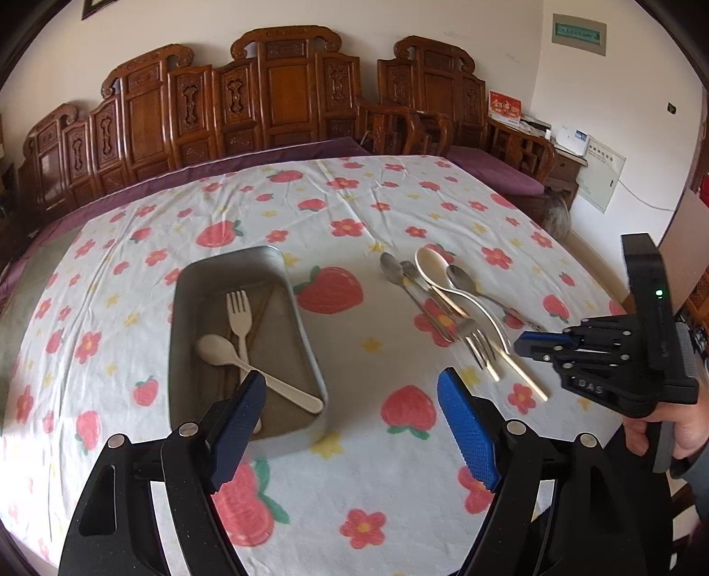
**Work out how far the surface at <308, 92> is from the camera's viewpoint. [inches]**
roughly 41.1 in

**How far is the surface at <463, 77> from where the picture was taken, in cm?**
roughly 116.2 cm

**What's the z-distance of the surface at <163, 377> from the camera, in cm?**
roughly 22.5 cm

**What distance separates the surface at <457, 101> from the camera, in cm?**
roughly 124.0 cm

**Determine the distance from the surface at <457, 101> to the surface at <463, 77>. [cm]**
roughly 17.9 cm

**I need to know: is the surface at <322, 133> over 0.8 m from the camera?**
yes

